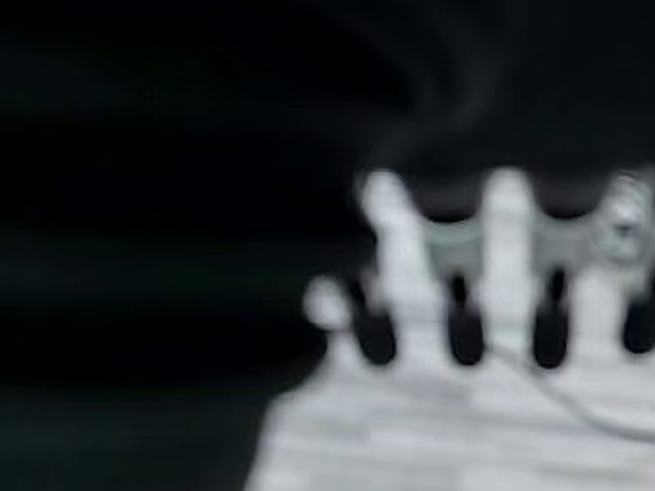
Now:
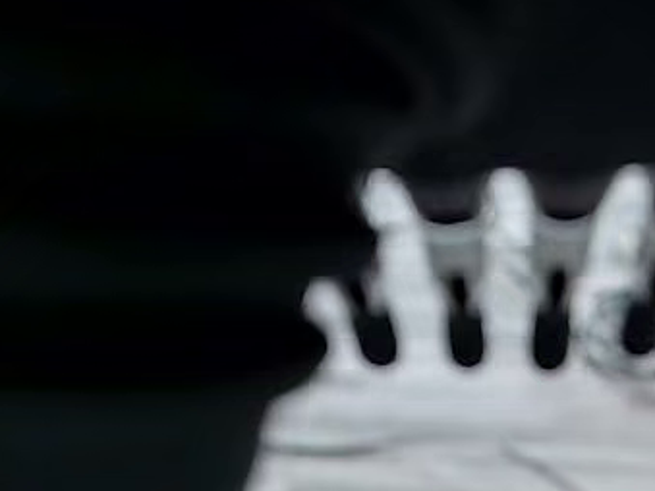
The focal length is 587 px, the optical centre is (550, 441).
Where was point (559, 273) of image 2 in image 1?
on the gripper
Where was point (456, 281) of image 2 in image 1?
on the gripper
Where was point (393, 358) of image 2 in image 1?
on the gripper
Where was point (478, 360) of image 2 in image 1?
on the gripper
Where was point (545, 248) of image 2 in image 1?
on the gripper
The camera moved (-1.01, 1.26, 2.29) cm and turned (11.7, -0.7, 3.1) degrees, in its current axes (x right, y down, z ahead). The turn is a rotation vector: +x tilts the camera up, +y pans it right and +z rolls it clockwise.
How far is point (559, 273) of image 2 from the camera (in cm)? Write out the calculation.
Match in image 1: it moves with the camera, so can't triangulate
Depth by eye ≈ 17.0 cm
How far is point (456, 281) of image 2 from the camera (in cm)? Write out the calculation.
Match in image 1: it moves with the camera, so can't triangulate
Depth by eye ≈ 18.3 cm
